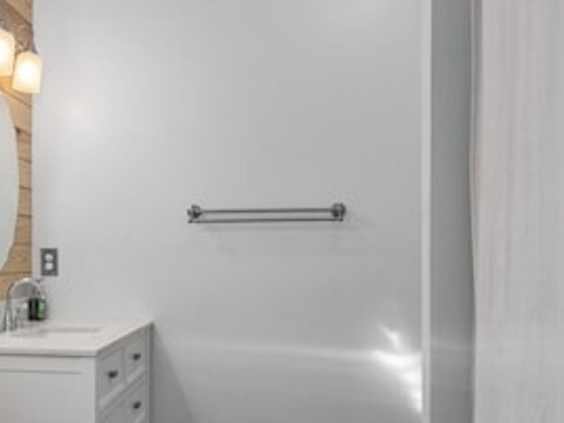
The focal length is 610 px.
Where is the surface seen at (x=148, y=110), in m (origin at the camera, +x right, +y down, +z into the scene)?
(-0.58, -0.43, 2.59)

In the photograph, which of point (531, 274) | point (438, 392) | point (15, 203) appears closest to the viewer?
point (531, 274)

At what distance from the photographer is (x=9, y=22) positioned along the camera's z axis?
2.35 meters

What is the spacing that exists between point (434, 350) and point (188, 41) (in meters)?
1.69

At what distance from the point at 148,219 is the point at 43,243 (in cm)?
48

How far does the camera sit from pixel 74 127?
257cm

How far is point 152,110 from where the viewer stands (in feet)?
8.49

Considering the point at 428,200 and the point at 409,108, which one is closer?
the point at 428,200

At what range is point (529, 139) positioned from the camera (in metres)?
1.18

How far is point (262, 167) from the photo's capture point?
260 cm

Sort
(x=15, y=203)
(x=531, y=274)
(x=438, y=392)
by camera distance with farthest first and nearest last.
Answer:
(x=15, y=203), (x=438, y=392), (x=531, y=274)

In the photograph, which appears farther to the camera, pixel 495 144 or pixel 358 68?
pixel 358 68

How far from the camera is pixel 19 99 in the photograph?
245cm

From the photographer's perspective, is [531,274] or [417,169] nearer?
[531,274]

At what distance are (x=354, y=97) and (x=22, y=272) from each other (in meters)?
1.55

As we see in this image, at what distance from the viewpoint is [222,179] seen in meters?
2.58

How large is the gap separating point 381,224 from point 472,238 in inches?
42.4

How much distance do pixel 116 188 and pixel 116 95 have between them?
398 millimetres

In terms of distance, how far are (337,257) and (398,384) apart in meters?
0.55

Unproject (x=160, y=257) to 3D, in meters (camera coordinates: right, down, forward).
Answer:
(-0.52, 0.20, 2.55)

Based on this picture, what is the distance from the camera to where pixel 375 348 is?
8.39ft

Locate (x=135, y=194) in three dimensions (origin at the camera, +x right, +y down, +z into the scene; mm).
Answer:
(-631, -71, 2558)

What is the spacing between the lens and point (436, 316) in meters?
1.53
